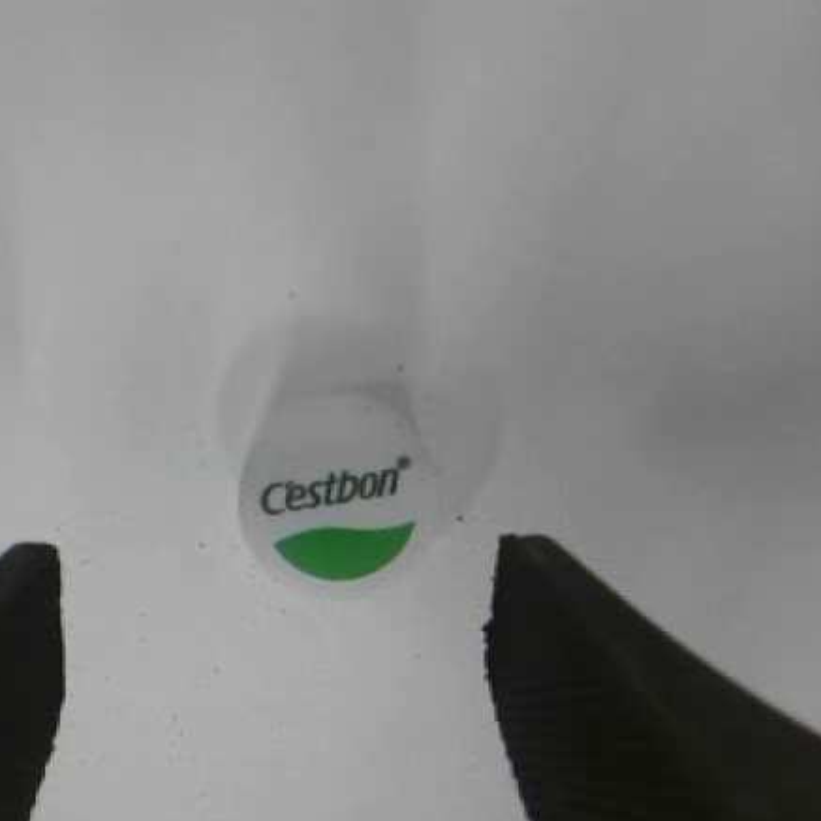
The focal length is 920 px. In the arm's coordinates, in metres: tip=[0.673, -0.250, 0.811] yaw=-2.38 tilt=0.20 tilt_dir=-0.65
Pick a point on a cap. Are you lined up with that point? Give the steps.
Cap: at (335, 481)
Where the gripper would land: (282, 580)
Error right in the image ≈ 0.007 m
Error up in the image ≈ 0.015 m
Image right, in the arm's axes = (cos(yaw), sin(yaw)) = (cos(-2.38), sin(-2.38)) = (-0.724, -0.690)
Image up, in the arm's axes = (-sin(yaw), cos(yaw)) = (0.690, -0.724)
Move = error right · image right + error up · image up = 0.007 · (-0.724, -0.690) + 0.015 · (0.690, -0.724) = (0.005, -0.016) m
Goal = tip + move = (0.673, -0.250) + (0.005, -0.016) = (0.678, -0.266) m
Distance to move = √(0.005² + (-0.016)²) = 0.017 m
Lined up (within 0.02 m)? 0.017 < 0.02, so yes
